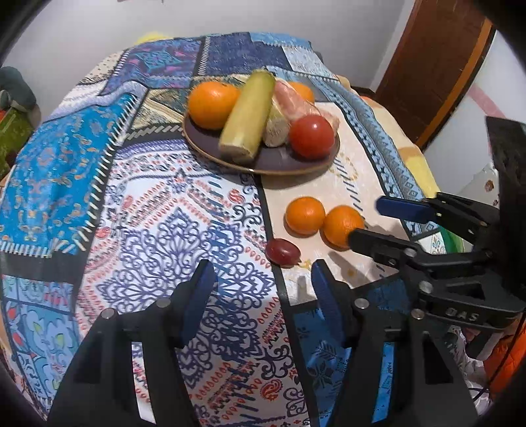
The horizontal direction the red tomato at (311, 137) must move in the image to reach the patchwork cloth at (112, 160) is left.
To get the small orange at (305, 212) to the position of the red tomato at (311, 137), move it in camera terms 1.3 cm right, 7.4 cm up and 2.6 cm forward.
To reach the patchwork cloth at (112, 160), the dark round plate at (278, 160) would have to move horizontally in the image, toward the left.
